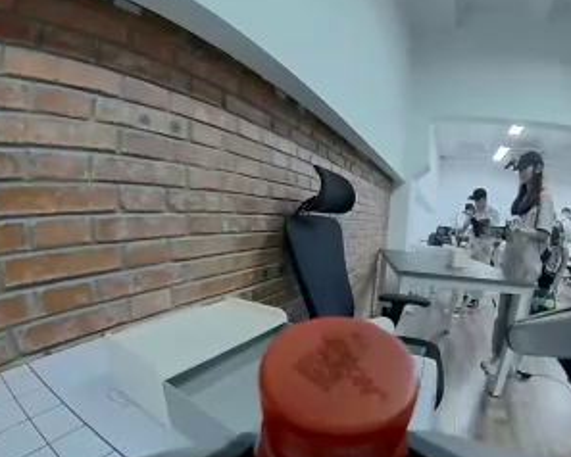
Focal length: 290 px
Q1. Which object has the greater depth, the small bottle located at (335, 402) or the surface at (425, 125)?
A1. surface at (425, 125)

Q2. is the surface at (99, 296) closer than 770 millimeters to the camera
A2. yes

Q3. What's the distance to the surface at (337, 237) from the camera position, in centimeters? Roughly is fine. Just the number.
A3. 135

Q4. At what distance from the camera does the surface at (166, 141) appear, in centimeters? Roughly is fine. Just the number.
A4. 68

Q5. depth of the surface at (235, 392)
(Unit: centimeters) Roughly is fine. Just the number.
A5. 36

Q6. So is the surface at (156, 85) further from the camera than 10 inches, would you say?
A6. yes

